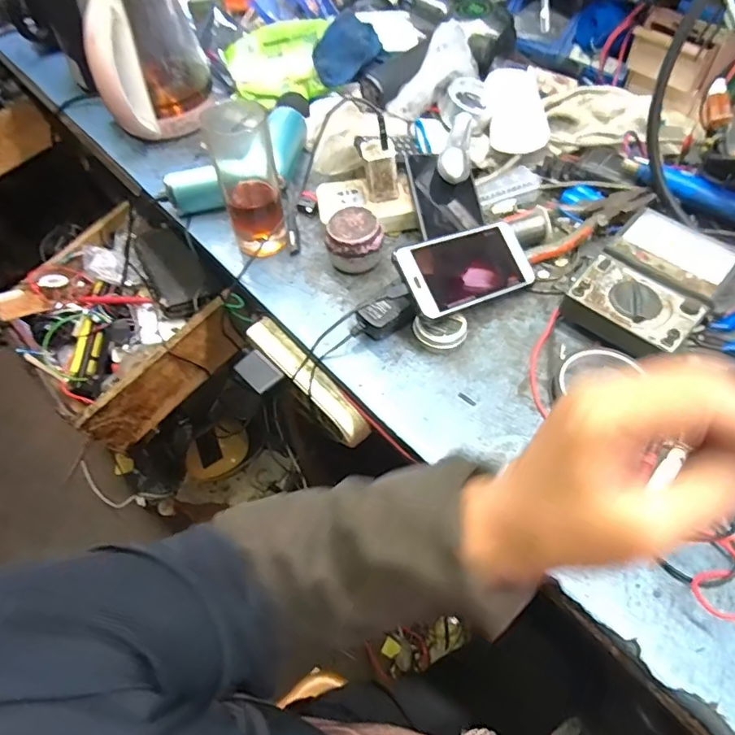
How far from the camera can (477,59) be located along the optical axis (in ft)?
2.411

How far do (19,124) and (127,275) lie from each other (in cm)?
61.5

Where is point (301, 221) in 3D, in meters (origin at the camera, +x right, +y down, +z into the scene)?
(-0.082, -0.180, 0.639)

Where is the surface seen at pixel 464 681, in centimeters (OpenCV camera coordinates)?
(17.2, 55.5, 91.3)

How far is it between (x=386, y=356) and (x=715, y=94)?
470 millimetres

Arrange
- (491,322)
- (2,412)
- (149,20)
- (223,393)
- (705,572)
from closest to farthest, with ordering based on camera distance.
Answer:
(705,572)
(491,322)
(149,20)
(223,393)
(2,412)

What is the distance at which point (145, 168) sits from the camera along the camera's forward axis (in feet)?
2.391

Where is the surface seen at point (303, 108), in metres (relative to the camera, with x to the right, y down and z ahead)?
(-0.093, -0.376, 0.750)

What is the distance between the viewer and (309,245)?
0.613 m

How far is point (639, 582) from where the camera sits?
38.0 cm

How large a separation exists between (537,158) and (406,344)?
0.344m

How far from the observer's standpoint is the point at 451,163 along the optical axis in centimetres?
56.9

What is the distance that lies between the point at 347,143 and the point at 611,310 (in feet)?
1.182

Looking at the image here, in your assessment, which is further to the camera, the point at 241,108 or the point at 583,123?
the point at 583,123

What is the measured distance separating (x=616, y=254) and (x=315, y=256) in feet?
1.056

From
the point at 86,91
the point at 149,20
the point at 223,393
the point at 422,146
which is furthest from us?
the point at 223,393

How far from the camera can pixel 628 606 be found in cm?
37.0

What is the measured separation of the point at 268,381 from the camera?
54.9cm

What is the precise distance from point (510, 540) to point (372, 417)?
9.50 inches

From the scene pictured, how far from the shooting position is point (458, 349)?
20.22 inches

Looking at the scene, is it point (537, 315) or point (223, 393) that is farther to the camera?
point (223, 393)

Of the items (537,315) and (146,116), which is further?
(146,116)

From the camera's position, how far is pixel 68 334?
75.9 cm
